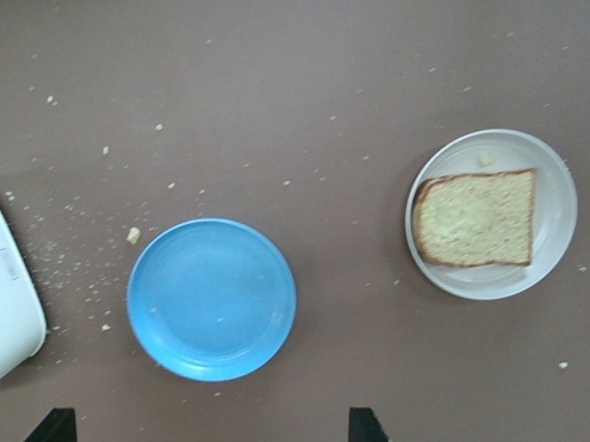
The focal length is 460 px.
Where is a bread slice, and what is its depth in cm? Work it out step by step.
Position in the image: (471, 219)
Edge pixels: (412, 219), (531, 216)
Apparent size = sqrt((531 - 412)**2 + (219 - 216)**2) = 119 px
Actual size ~ 13.7 cm
Depth = focal length * actual size / apparent size = 460 * 13.7 / 119 = 53.0 cm
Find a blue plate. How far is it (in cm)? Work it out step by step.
Position in the image: (211, 286)
Edge pixels: (128, 300), (295, 300)
Apparent size = 295 - 128 = 167 px
Actual size ~ 19.8 cm
Depth = focal length * actual size / apparent size = 460 * 19.8 / 167 = 54.5 cm
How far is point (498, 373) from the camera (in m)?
0.577
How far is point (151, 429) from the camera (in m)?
0.591
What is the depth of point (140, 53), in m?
0.527
